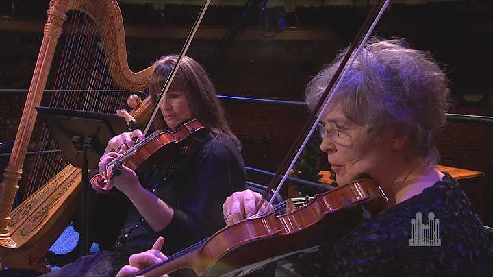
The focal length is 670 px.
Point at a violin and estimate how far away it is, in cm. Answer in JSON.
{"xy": [150, 152], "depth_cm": 290.2}
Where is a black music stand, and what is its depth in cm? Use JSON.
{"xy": [82, 144], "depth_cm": 322.6}
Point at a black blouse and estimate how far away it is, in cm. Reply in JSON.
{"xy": [187, 197], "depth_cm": 293.5}
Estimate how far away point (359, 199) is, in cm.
205.9
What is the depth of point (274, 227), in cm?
206.3
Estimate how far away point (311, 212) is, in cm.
207.8
